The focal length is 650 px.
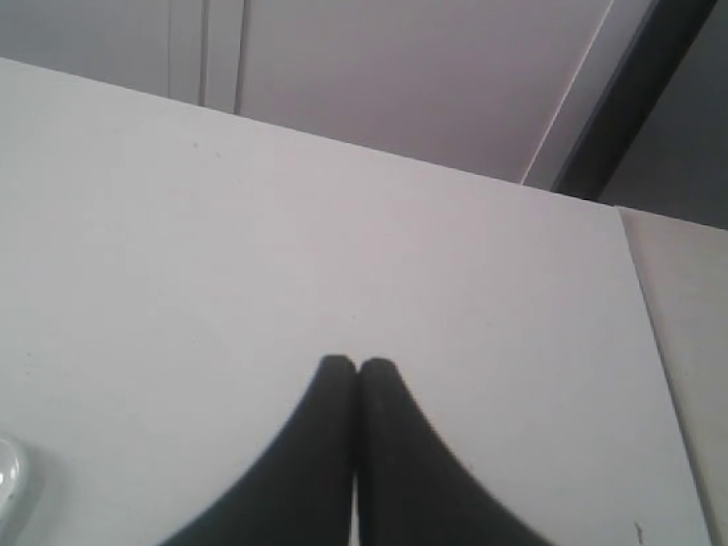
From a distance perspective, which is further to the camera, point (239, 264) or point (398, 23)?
point (398, 23)

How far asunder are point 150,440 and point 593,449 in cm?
31.2

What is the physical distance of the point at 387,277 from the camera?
570mm

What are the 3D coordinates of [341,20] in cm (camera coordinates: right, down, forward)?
(-3.5, -39.2, 99.7)

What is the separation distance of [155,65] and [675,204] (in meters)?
0.869

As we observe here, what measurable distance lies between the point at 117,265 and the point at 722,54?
83.6 centimetres

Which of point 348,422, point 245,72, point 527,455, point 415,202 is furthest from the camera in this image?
point 245,72

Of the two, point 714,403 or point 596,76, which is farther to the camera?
point 596,76

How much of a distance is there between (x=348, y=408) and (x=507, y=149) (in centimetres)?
107.2

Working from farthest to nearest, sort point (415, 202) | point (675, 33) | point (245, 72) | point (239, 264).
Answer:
1. point (245, 72)
2. point (675, 33)
3. point (415, 202)
4. point (239, 264)

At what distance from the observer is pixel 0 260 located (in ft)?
1.639

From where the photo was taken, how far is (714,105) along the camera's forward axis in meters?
0.918

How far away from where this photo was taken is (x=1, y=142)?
1.943ft

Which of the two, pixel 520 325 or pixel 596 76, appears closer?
pixel 520 325

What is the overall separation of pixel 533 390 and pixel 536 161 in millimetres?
684

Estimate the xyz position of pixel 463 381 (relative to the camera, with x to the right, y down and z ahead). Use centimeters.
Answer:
(7.6, 8.3, 50.9)

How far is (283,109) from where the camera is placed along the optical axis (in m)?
1.123

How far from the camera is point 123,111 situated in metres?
0.661

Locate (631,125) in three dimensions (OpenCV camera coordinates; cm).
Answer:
(41.7, -23.1, 101.8)

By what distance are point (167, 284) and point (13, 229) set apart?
0.133 meters

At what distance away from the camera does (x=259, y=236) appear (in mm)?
574

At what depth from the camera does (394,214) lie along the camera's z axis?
2.079 feet

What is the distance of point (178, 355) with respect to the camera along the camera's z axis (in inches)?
18.56
